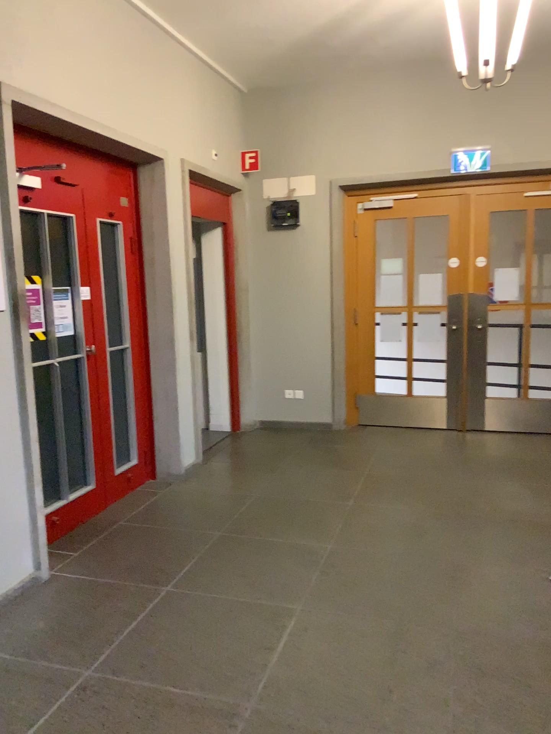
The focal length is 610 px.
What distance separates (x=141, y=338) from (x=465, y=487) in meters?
2.60

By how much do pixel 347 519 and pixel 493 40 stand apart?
2.88m

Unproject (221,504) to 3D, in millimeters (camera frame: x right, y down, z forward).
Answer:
(-364, 994, 4141)

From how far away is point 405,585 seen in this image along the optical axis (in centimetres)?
299

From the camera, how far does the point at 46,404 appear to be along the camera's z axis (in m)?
3.31

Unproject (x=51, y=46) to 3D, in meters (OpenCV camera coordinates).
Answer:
(-1.16, -1.63, 3.16)

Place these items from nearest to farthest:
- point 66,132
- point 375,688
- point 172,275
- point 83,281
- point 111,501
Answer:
point 375,688 < point 66,132 < point 83,281 < point 111,501 < point 172,275

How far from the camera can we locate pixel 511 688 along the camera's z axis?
2232 millimetres

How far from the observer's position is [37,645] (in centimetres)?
258

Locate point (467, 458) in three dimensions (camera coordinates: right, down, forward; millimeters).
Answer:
(1582, 817, 4969)

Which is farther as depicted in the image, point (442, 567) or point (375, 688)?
point (442, 567)

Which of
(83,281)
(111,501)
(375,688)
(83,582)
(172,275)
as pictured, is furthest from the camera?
(172,275)

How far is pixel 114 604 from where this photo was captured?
2885 millimetres

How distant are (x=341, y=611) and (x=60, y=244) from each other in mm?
2475

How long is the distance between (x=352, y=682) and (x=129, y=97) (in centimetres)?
354

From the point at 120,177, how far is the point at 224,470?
7.73ft

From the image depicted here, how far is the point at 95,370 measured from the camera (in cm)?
397

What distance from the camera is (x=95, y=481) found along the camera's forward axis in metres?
3.96

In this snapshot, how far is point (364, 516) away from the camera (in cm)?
387

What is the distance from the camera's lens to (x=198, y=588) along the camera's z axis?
119 inches

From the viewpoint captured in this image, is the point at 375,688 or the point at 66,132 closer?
the point at 375,688

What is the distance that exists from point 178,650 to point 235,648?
0.24 meters

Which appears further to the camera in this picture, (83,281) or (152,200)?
(152,200)
